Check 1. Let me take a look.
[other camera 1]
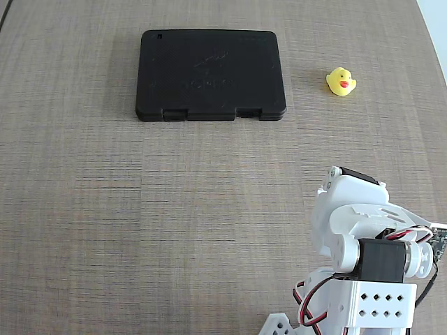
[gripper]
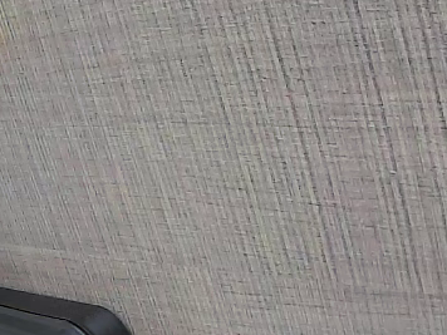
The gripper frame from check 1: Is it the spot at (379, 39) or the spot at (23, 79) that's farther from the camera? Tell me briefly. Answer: The spot at (23, 79) is deeper.
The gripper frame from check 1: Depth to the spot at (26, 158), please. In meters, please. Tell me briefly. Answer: It's about 0.183 metres away.
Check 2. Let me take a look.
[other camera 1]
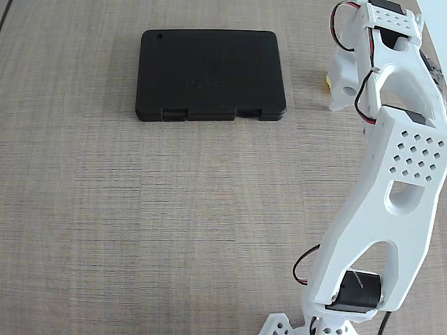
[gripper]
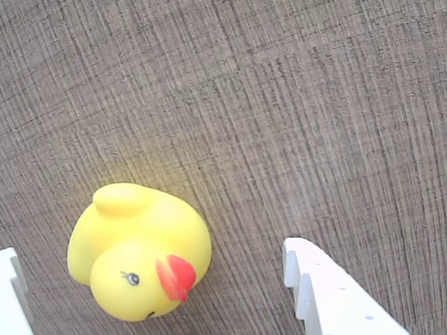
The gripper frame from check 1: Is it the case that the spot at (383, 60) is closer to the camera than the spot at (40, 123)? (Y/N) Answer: Y
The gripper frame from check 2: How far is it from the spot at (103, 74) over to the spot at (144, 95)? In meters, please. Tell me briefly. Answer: My estimate is 0.014 metres.
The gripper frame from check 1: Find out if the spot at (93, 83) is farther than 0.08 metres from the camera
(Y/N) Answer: Y
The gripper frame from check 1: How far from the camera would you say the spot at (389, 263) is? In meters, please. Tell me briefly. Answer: Roughly 0.123 metres from the viewpoint.
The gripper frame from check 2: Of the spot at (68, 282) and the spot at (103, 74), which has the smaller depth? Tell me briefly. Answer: It looks like the spot at (103, 74) is nearer.
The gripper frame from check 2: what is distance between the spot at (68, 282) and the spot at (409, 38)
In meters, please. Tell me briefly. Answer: Roughly 0.145 metres in a straight line.
